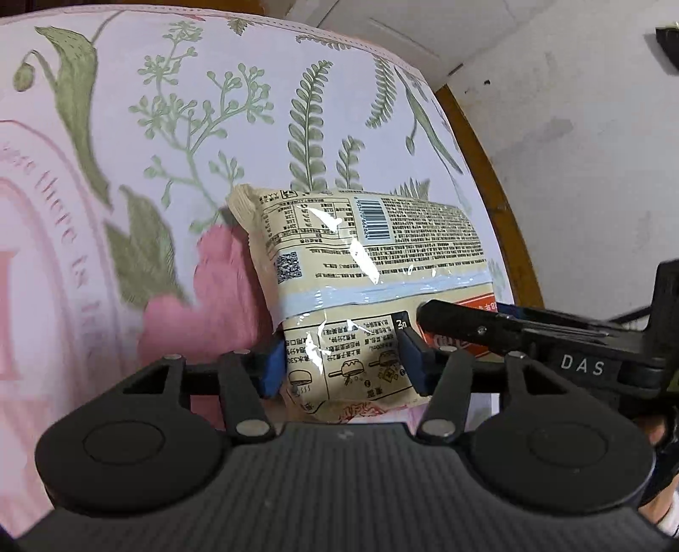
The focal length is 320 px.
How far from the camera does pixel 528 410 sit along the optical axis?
0.194 ft

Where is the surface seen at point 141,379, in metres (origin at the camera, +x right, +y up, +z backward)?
(-0.058, -0.034, -0.073)

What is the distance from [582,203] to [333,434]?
1527 millimetres

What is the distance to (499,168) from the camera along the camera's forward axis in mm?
1410

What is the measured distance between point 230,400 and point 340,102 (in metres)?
0.312

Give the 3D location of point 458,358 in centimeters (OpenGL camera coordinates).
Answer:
(3.8, -3.1, -9.6)

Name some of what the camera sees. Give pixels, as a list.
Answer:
- orange-red label (479, 305)

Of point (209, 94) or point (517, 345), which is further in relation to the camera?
point (209, 94)

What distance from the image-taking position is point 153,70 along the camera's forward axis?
0.194 m

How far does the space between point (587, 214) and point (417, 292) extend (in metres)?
1.420

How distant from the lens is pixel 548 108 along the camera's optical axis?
1127 mm

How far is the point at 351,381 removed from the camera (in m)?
0.139

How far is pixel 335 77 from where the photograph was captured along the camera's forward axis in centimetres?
32.0

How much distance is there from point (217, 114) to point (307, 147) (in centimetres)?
8.2

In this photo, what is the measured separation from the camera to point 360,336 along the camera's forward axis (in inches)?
5.67

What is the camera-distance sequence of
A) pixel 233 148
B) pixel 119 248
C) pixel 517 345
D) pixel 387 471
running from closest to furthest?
pixel 387 471, pixel 517 345, pixel 119 248, pixel 233 148

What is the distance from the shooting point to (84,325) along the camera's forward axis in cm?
12.6

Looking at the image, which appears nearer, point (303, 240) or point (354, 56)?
point (303, 240)
